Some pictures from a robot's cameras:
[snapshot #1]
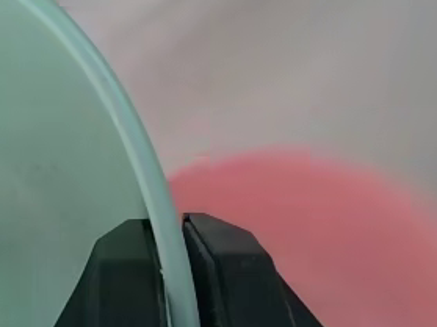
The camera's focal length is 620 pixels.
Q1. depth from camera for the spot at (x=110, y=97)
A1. 0.078 meters.

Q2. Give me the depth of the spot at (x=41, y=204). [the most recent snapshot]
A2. 0.112 meters.

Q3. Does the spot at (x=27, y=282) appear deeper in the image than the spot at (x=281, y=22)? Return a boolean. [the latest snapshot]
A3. False

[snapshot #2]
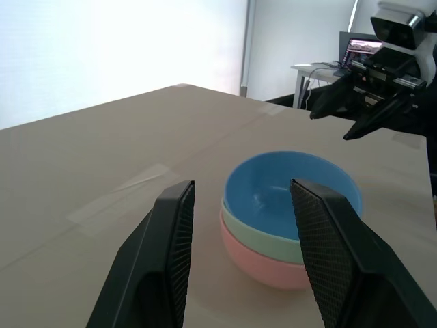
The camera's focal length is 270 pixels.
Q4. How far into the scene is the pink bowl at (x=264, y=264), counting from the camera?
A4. 0.224 meters.

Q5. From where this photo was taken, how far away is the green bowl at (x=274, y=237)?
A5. 0.208 meters.

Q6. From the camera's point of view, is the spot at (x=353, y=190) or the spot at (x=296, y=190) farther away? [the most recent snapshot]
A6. The spot at (x=353, y=190).

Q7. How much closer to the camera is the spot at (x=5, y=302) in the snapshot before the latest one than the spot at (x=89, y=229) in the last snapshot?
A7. 0.216 meters.

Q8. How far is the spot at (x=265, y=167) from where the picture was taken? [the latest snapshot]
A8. 0.308 meters.

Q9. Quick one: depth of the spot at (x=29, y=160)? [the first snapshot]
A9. 0.110 meters.

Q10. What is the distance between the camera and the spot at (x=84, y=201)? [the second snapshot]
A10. 0.377 meters.

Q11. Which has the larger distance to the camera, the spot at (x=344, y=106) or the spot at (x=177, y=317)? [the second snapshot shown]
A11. The spot at (x=344, y=106).

